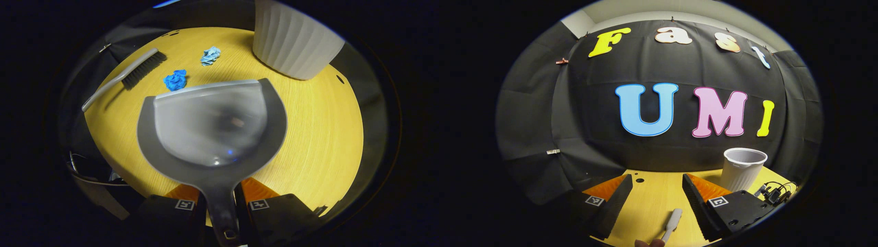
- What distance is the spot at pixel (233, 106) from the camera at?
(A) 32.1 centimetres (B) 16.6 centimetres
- B
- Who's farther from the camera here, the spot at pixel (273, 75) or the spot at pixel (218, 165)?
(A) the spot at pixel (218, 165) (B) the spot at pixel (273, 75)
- B
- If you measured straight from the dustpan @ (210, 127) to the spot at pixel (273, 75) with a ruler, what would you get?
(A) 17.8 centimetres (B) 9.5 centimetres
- A
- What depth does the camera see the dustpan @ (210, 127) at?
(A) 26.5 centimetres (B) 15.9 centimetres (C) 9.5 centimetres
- B
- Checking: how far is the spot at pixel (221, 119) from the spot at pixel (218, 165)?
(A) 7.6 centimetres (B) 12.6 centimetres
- A
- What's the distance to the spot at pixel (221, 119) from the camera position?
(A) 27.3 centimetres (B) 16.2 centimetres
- B
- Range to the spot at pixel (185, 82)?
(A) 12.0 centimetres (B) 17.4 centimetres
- B
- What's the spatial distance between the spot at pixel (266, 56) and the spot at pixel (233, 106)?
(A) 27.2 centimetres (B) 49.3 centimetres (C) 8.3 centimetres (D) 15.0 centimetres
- D
